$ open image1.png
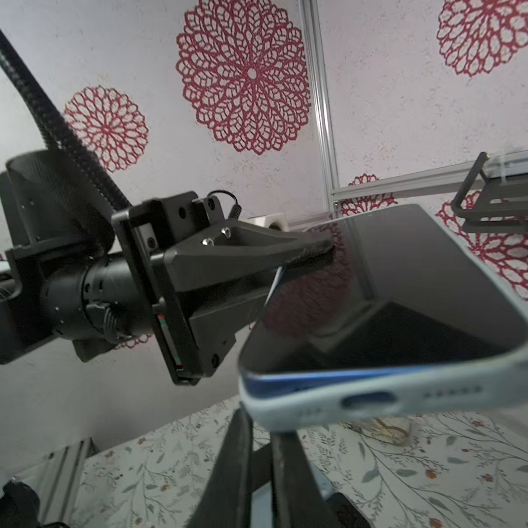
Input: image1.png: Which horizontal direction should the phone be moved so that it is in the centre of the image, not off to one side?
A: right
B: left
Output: B
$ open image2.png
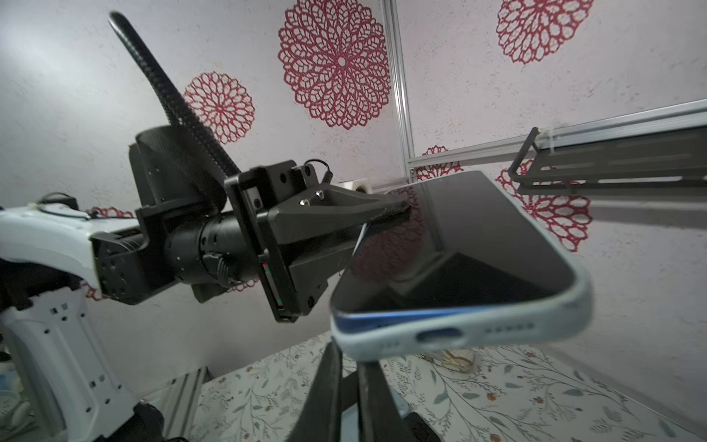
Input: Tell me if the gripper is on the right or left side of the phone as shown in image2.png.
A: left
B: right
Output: A
